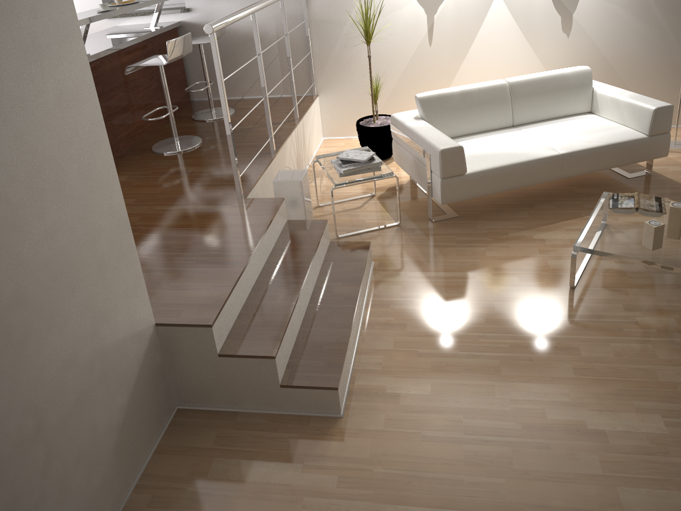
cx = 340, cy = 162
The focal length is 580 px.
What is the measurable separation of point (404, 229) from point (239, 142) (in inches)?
58.0

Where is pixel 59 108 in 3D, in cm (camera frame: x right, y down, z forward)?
(-90, -17, 187)

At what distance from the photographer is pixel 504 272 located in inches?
131

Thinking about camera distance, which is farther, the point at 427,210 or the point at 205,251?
the point at 427,210

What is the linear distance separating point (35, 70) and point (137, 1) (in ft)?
10.1

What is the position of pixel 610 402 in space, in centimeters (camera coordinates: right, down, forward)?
(111, 99, 240)

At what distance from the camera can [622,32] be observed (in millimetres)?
4978

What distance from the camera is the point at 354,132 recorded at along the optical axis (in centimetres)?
571

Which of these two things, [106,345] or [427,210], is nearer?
[106,345]

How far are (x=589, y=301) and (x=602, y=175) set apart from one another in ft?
5.48

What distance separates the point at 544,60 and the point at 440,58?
908 millimetres

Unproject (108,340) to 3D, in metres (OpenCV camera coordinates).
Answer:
(-0.84, 0.64, 2.10)

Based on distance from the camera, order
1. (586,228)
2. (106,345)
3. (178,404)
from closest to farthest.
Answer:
(106,345) → (178,404) → (586,228)

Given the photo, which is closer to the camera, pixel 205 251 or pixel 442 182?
pixel 205 251

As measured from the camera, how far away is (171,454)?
2359 mm

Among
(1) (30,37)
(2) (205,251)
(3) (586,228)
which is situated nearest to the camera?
(1) (30,37)

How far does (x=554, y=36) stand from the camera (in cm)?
508

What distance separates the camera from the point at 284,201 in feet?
11.4

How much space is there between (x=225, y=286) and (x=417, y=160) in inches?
72.7

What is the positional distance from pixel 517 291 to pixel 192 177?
2.18 metres

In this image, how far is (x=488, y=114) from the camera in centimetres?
436

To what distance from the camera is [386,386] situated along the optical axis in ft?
8.52

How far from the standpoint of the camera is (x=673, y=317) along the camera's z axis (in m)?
2.85
